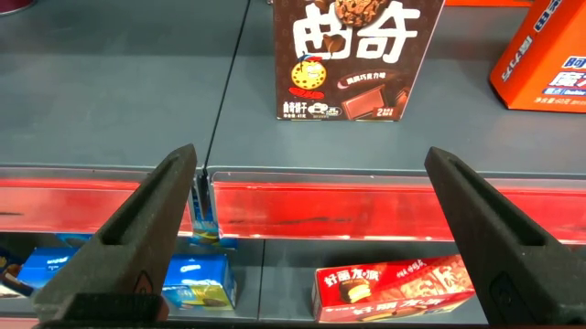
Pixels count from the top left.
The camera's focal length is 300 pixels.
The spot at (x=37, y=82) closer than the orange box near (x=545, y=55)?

no

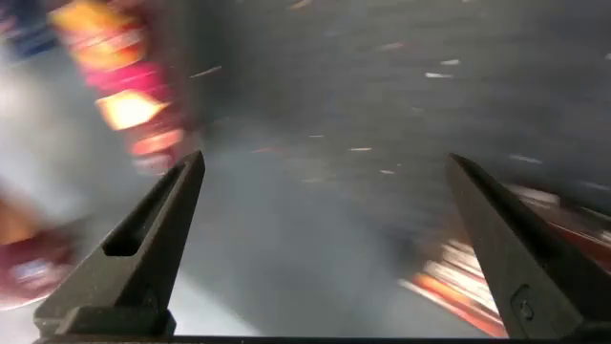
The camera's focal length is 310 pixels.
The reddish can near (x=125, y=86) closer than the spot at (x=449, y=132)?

no

